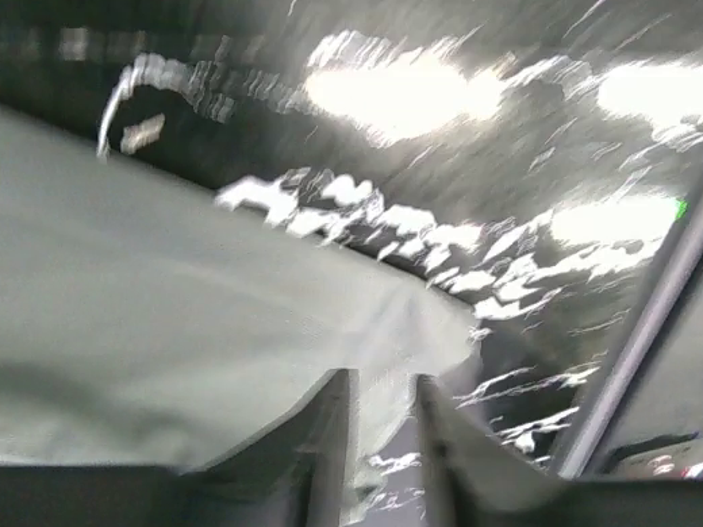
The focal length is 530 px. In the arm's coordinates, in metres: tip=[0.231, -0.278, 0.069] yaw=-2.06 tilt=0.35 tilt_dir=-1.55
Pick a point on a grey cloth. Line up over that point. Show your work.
Grey cloth: pixel (139, 324)
Where the gripper would land: (335, 272)
Error right in the image ≈ -0.070 m
Error up in the image ≈ -0.008 m
Image right, in the arm's axes = (cos(yaw), sin(yaw)) = (cos(-2.06), sin(-2.06)) = (-0.470, -0.883)
Image up, in the arm's axes = (-sin(yaw), cos(yaw)) = (0.883, -0.470)
Move = error right × image right + error up × image up = -0.070 × (-0.470, -0.883) + (-0.008) × (0.883, -0.470) = (0.026, 0.066) m
Goal = tip + move = (0.231, -0.278) + (0.026, 0.066) = (0.257, -0.212) m
Distance to move = √(0.026² + 0.066²) = 0.071 m
Lined up before moving (within 0.02 m)? 0.071 ≥ 0.02, so no
